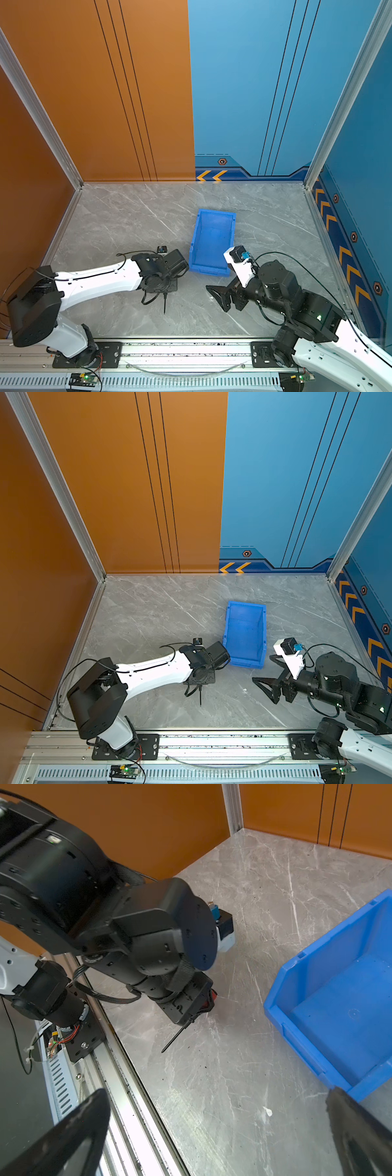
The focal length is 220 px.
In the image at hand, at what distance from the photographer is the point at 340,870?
50.2cm

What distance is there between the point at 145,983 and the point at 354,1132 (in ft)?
0.681

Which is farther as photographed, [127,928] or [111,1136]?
[111,1136]

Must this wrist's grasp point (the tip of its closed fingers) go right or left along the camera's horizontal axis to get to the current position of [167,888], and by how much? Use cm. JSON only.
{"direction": "left", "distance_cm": 2.8}

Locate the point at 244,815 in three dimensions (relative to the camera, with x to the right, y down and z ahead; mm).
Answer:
(185, -579, 794)

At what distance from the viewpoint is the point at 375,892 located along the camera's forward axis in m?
0.430

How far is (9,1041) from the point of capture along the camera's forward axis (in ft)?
1.737

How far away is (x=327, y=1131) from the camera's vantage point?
0.257 m

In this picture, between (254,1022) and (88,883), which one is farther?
(254,1022)

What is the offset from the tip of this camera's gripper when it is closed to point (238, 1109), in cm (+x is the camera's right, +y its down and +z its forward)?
(5.1, 11.9, 20.8)

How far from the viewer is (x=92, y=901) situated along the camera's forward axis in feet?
0.616

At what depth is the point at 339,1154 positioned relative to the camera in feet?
0.271

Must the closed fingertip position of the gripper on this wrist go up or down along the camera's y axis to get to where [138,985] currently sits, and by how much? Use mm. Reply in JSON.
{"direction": "up", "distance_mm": 42}

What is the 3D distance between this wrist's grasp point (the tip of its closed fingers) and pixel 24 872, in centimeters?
16.9

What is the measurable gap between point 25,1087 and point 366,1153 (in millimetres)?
541

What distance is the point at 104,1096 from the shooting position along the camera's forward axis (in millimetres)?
97

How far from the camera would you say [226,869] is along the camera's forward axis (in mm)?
663

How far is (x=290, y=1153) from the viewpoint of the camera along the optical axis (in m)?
0.259

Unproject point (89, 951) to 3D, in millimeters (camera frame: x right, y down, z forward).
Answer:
(-86, -22, 191)

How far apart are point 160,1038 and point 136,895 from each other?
289 millimetres

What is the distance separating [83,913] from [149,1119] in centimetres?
28.9

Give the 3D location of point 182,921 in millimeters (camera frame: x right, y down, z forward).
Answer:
(-9, -39, 156)

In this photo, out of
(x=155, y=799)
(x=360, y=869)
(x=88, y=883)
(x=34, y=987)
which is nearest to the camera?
(x=88, y=883)

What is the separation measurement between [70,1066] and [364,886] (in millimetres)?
698

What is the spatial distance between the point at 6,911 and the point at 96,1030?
33.2 cm

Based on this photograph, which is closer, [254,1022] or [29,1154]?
[29,1154]

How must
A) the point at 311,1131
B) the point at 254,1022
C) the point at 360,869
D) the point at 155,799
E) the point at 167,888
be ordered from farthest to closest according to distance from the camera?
the point at 155,799, the point at 360,869, the point at 254,1022, the point at 311,1131, the point at 167,888
